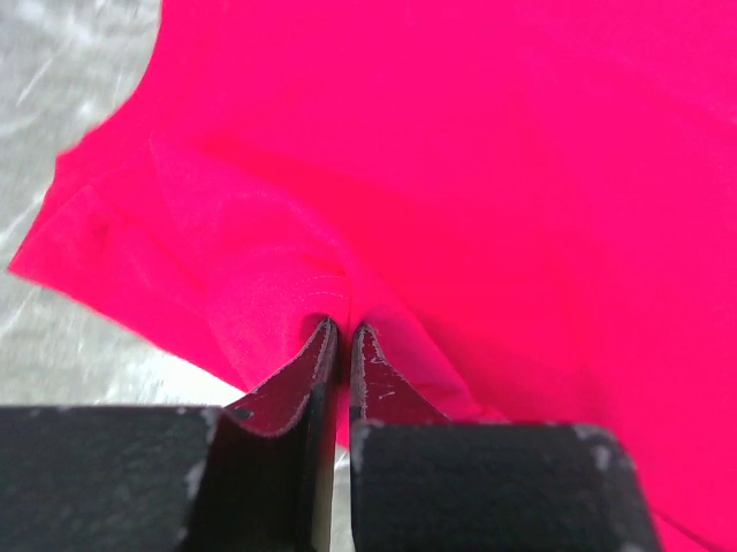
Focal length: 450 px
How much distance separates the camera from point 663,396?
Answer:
The depth is 9.9 inches.
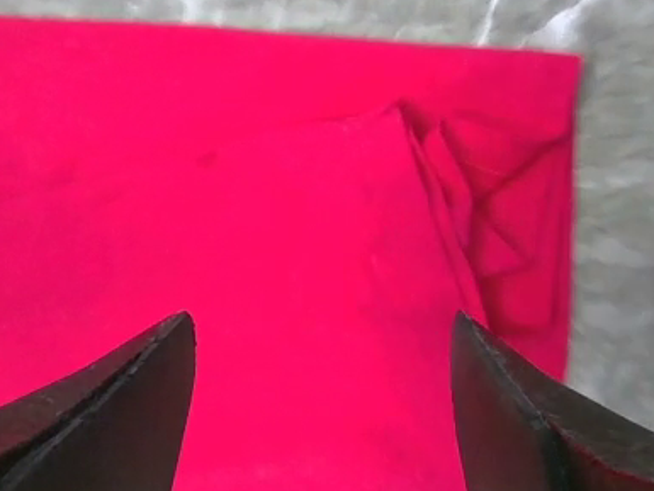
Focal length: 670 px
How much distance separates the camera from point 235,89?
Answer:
The depth is 10.5 inches.
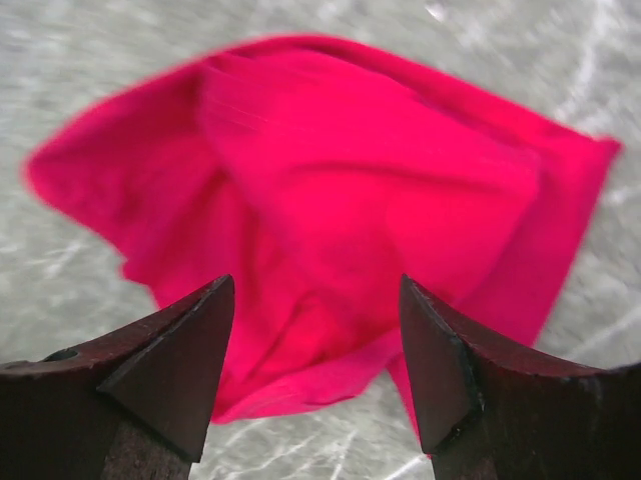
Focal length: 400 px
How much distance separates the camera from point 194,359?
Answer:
The depth is 4.2 inches.
